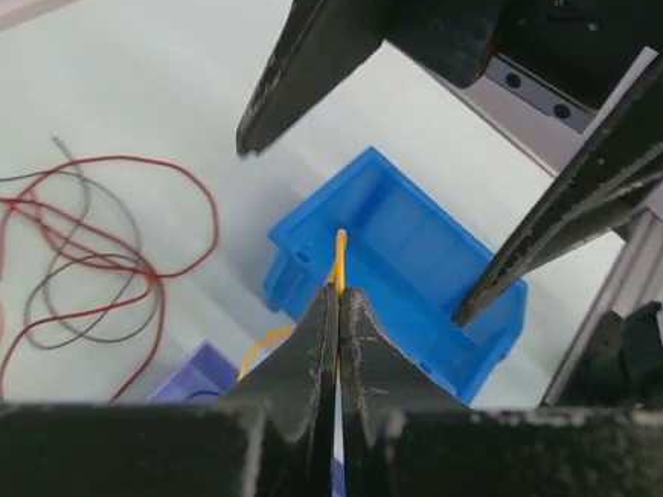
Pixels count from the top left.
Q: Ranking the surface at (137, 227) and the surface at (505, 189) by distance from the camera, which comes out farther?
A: The surface at (505, 189)
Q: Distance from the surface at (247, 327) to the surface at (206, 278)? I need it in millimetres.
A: 63 millimetres
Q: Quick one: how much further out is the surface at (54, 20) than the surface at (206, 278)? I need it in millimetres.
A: 89 millimetres
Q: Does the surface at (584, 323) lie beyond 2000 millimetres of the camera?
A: No
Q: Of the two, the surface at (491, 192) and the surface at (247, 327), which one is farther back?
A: The surface at (491, 192)
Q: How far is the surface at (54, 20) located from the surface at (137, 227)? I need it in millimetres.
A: 285 millimetres
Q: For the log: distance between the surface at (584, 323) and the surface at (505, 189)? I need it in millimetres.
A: 197 millimetres
